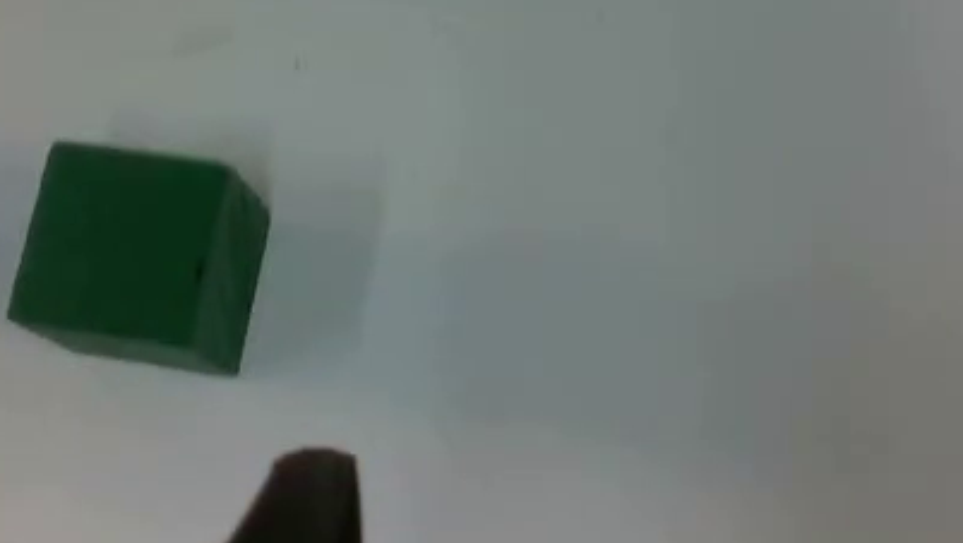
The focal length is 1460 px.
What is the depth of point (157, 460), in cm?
40.4
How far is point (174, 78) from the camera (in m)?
0.441
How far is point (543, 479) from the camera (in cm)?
38.7
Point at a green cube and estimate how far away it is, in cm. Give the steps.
Pixel: (142, 263)
Opposite edges: (29, 233), (255, 278)
Size in the image = √((255 - 29)² + (278 - 233)²) = 230 px
Actual size ≈ 6.2 cm
Depth = focal length · actual size / size in the image = 1460 · 6.2 / 230 = 39.4 cm
